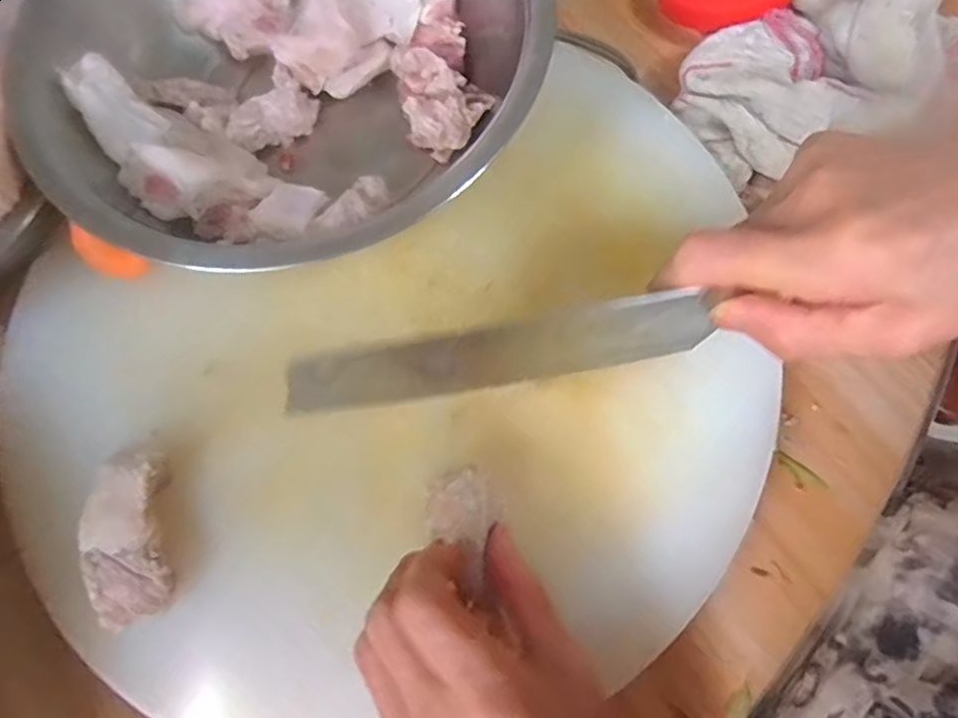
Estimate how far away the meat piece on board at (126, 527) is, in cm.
31.3
